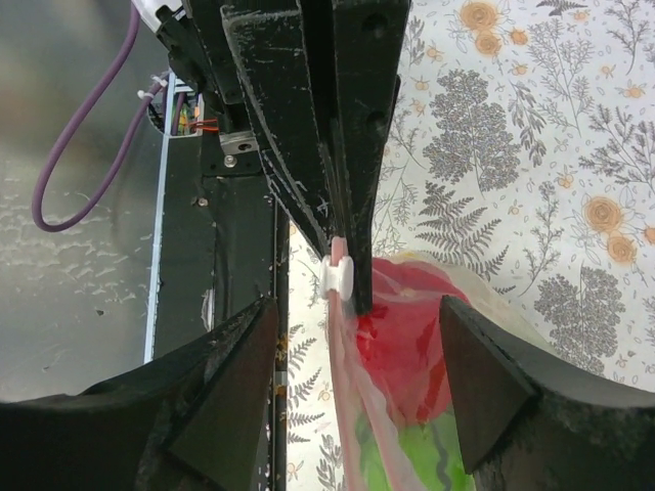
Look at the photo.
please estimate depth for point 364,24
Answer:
12.6 centimetres.
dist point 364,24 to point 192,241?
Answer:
39.5 centimetres.
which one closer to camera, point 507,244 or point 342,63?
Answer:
Point 342,63.
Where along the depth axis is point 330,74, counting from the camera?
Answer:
14.4 centimetres.
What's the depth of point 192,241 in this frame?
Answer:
48.5 centimetres.
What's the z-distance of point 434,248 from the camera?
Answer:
45.9 centimetres.
